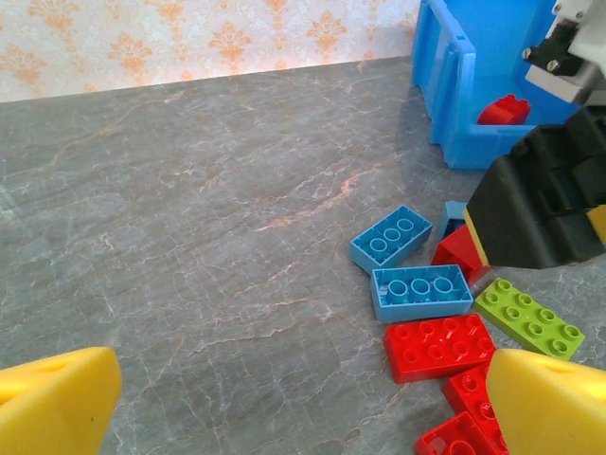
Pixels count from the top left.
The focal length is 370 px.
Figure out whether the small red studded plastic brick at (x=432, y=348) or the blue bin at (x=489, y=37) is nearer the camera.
the small red studded plastic brick
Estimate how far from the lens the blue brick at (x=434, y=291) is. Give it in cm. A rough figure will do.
about 26 cm
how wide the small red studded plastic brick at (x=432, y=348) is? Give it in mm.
about 34 mm
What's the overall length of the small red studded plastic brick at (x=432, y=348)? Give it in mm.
about 65 mm
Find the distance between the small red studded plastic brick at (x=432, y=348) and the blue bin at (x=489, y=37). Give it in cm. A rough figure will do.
about 43 cm
